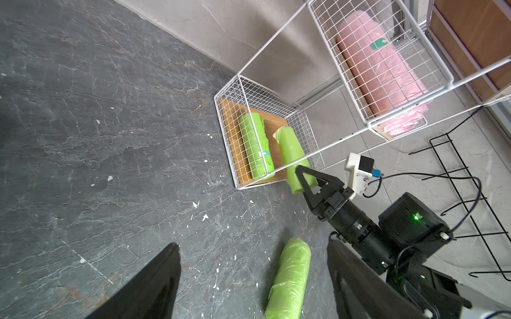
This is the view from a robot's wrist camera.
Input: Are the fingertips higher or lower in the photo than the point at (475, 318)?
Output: The fingertips are higher in the photo.
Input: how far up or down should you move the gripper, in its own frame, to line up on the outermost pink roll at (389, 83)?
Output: Move 6.2 cm up.
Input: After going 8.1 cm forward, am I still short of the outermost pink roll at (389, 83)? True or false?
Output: true
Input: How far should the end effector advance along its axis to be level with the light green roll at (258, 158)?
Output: 22.6 cm more.
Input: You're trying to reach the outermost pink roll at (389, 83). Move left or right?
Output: Right for the outermost pink roll at (389, 83).
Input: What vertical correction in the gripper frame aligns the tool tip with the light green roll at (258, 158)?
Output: Shift 7.0 cm down.
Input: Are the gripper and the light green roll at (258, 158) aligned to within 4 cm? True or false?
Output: false
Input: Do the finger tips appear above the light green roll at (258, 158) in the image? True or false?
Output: False.
